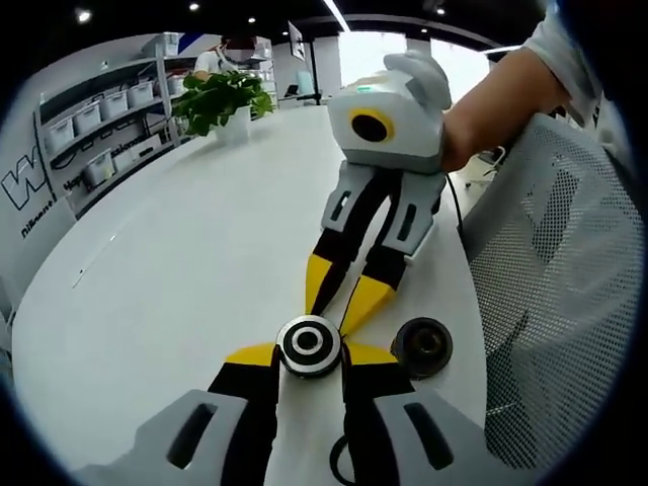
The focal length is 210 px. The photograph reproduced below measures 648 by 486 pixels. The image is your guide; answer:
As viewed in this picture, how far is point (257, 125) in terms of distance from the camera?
0.94m

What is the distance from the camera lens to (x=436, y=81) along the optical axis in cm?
8.6

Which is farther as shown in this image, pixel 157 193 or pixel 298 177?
pixel 157 193

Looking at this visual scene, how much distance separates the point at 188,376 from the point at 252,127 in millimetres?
1060

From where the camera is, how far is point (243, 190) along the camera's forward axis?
1.107 ft

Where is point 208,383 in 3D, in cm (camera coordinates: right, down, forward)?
(-8.2, 10.0, 11.8)

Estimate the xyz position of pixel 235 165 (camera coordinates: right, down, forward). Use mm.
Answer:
(-198, -189, 450)

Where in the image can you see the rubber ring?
[281,345]

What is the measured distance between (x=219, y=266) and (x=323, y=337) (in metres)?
0.14

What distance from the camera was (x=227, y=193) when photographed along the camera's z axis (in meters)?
0.34

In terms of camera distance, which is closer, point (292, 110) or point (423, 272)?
point (423, 272)

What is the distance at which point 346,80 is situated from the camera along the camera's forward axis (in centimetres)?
385.9

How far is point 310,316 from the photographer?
140 millimetres

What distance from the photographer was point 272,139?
0.62 metres

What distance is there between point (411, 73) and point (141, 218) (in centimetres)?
48.5

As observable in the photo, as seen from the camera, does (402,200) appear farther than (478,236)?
No

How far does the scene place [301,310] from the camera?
0.17 meters

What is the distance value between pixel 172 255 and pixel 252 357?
0.21 m
